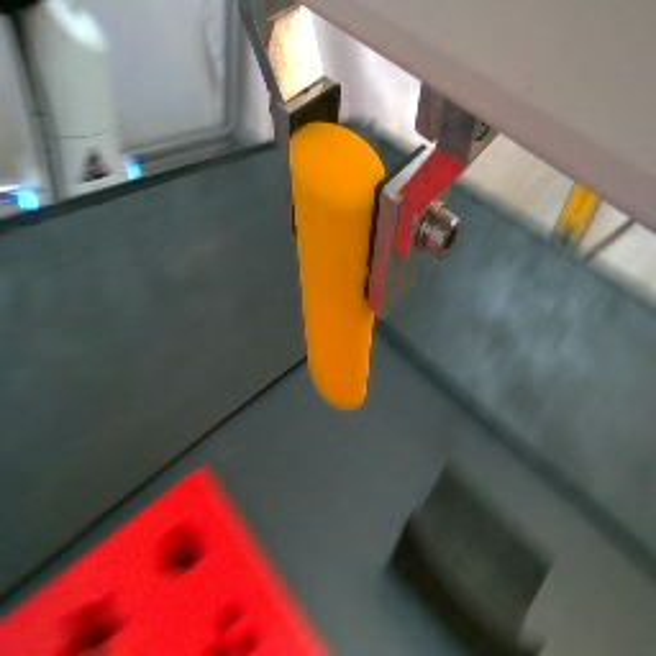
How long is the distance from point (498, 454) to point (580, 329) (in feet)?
0.53

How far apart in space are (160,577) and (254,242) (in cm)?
29.9

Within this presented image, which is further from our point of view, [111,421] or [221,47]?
[221,47]

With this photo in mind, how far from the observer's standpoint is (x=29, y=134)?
1.596ft

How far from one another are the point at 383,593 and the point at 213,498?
0.17 metres

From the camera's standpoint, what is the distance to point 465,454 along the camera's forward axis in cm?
49.5

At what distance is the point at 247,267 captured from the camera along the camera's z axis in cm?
49.0

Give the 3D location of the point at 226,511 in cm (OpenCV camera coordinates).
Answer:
(-8.1, 11.8, 34.8)

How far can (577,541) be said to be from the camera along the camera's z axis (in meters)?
0.45

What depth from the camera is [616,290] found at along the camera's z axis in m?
0.50

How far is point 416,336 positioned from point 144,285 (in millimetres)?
365

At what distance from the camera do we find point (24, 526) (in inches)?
13.09

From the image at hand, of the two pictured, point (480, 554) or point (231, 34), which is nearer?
point (480, 554)

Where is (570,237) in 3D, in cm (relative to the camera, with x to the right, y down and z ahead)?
(36.1, -10.2, 57.5)

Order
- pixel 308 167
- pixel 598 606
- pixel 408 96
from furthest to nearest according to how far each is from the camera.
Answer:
pixel 408 96 > pixel 598 606 > pixel 308 167

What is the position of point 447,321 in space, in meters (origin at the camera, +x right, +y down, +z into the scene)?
(0.180, -0.010, 0.570)

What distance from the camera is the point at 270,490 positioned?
423 millimetres

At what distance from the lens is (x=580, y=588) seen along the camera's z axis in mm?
414

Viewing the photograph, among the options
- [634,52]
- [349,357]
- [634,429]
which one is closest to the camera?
[634,52]

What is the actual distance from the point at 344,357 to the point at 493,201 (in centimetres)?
51.1

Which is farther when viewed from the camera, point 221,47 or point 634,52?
point 221,47

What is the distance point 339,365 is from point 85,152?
50.1cm

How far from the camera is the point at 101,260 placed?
1.265 feet
